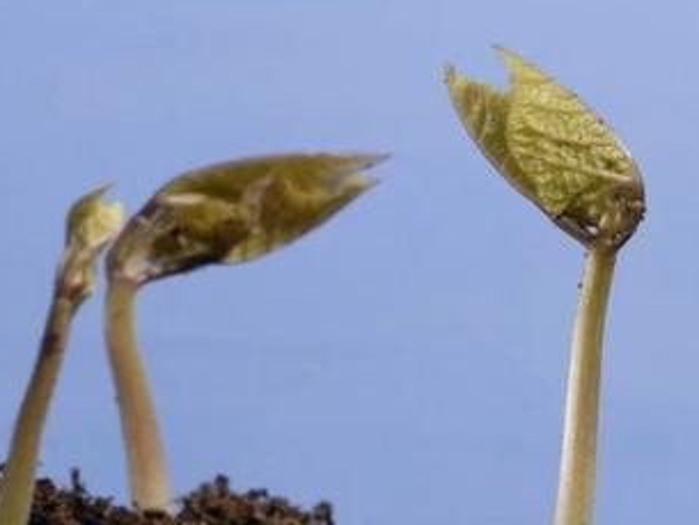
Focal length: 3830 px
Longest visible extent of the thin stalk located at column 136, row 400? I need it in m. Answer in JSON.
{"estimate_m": 0.024}

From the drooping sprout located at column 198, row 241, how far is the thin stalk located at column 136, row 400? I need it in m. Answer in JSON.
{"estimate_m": 0.023}

